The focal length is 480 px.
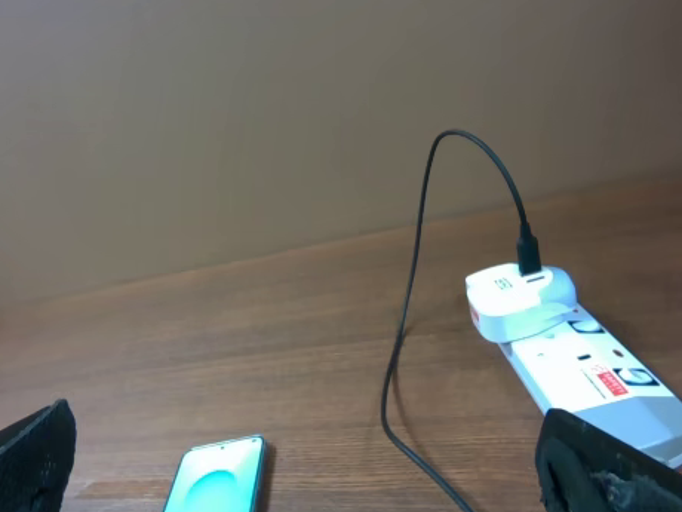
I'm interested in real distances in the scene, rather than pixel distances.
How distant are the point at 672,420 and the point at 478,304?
0.416 feet

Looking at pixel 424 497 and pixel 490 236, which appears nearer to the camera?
pixel 424 497

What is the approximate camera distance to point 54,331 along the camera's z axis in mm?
655

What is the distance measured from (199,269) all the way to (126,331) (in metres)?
0.148

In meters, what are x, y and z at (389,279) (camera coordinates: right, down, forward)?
(0.050, 0.025, 0.517)

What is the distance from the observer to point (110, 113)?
0.612 metres

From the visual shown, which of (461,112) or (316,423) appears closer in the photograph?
(316,423)

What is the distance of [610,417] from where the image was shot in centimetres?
27.2

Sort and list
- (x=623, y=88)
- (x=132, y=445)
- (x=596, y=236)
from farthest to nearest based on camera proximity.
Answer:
(x=623, y=88) > (x=596, y=236) > (x=132, y=445)

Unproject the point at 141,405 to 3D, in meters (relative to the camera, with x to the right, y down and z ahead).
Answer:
(-0.189, 0.142, 0.442)

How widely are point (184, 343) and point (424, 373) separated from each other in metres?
0.278

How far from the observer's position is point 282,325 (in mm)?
498

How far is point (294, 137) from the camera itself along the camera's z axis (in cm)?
59.8

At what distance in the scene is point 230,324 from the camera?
532 mm

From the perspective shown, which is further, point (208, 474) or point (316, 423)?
point (316, 423)

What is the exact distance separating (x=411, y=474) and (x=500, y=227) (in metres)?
0.329

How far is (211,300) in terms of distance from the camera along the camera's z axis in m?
0.596

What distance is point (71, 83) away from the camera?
59.9cm

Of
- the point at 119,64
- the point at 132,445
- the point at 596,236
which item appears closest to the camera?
the point at 132,445

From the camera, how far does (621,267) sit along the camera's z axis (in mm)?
419

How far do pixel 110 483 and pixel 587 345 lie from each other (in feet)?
1.186

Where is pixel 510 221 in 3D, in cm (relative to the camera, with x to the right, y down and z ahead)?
(19.0, -3.8, 55.5)

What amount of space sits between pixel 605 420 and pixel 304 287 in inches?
13.62
